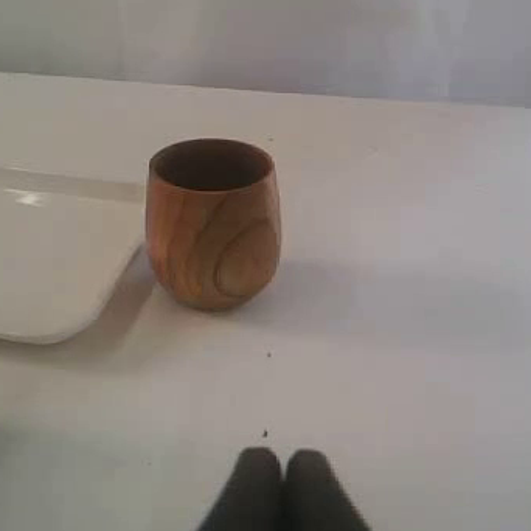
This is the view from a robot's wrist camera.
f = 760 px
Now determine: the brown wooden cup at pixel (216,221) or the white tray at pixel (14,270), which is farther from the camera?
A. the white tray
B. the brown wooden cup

A

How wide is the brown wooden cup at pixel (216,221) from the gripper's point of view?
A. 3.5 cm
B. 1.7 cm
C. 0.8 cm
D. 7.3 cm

D

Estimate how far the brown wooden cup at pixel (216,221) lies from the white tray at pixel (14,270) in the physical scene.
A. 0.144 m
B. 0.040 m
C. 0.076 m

A

